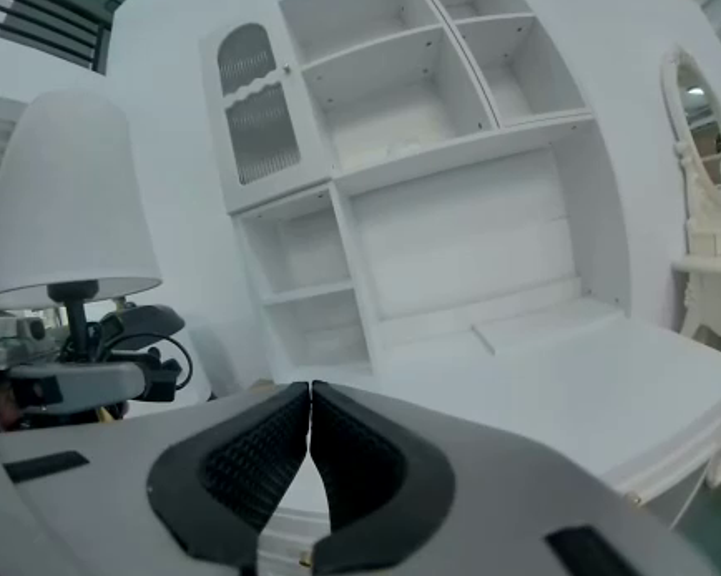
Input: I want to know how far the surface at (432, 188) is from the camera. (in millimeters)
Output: 739
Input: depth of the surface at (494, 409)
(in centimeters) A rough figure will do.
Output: 43
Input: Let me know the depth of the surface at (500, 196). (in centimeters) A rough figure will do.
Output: 72
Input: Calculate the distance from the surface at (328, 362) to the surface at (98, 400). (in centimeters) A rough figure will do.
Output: 68
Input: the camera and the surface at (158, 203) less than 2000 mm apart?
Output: yes
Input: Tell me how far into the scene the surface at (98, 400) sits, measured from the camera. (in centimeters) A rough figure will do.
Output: 11
